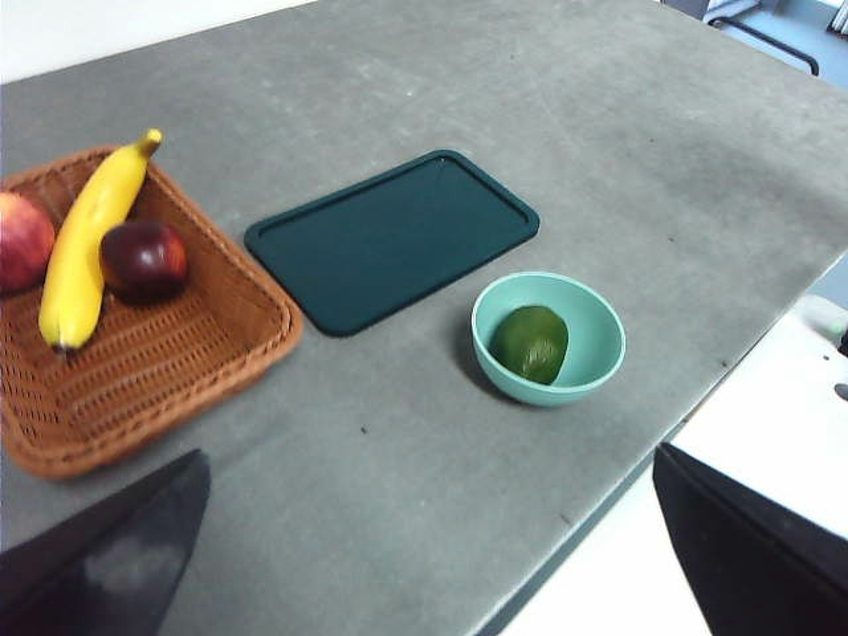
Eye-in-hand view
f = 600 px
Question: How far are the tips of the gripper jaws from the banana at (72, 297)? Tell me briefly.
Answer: The banana at (72, 297) sits 0.425m from the gripper's fingertips.

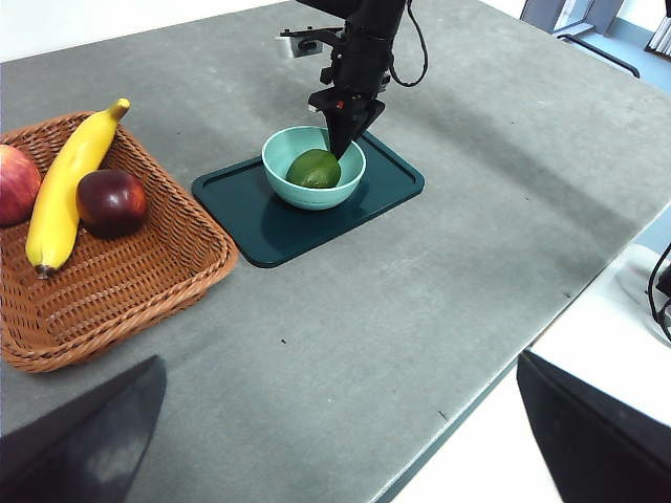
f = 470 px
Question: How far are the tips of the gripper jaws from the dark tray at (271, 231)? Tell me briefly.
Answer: The dark tray at (271, 231) sits 0.424m from the gripper's fingertips.

